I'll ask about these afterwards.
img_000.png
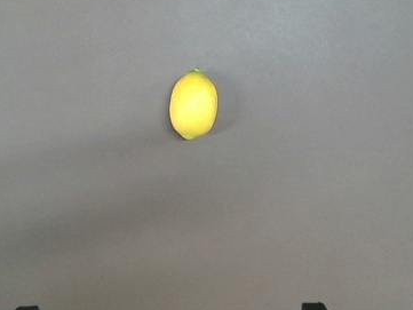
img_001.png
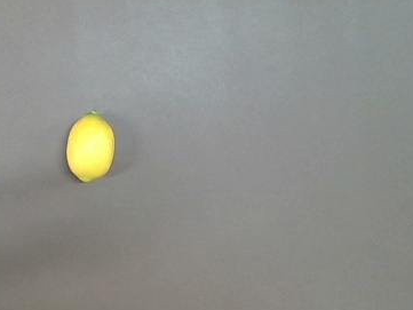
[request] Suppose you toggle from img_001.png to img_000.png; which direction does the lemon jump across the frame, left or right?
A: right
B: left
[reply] A
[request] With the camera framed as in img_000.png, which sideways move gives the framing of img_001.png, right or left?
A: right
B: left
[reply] A
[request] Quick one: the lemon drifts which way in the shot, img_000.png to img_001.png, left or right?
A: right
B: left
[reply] B
